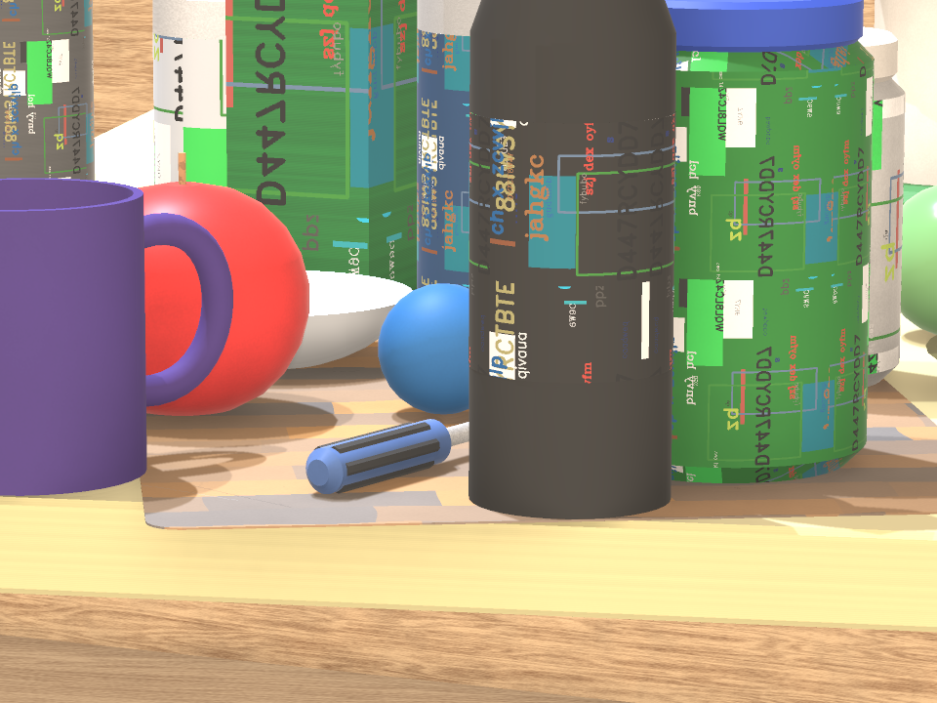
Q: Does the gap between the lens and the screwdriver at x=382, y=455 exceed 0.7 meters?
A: yes
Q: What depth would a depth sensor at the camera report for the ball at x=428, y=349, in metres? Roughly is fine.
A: 1.29 meters
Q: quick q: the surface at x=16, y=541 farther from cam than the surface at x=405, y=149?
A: no
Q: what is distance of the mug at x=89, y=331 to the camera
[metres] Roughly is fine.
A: 1.18 meters
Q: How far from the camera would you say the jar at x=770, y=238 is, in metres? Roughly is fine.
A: 1.19 meters
